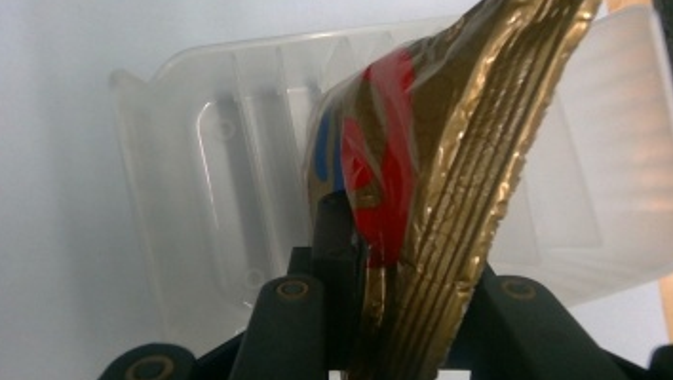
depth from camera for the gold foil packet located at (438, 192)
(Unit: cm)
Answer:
~6.3 cm
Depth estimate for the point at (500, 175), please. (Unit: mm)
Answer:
~61 mm
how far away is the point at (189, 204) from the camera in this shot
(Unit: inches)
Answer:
~9.4 in
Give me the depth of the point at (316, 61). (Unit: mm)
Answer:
~234 mm
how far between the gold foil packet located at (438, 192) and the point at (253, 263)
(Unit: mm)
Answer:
~194 mm
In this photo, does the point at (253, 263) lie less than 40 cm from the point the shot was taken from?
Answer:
Yes
